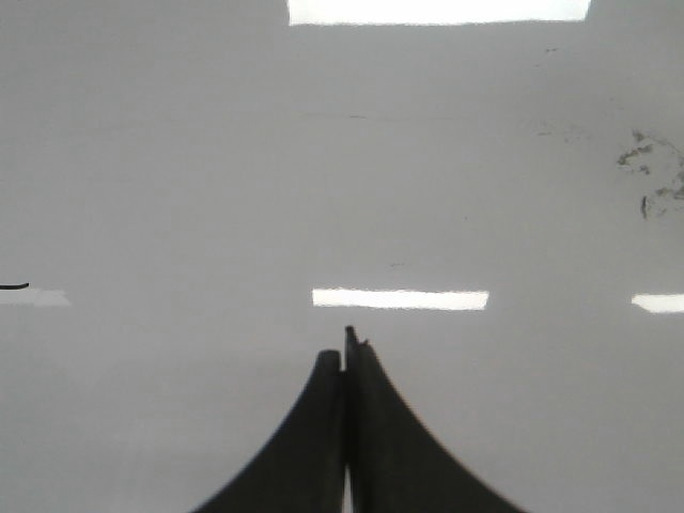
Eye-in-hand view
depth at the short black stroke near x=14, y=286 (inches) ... 13.8
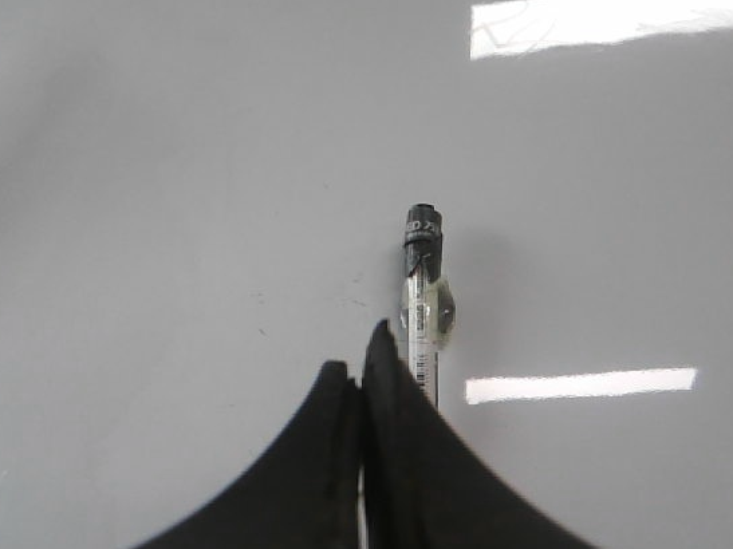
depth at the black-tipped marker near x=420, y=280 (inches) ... 13.6
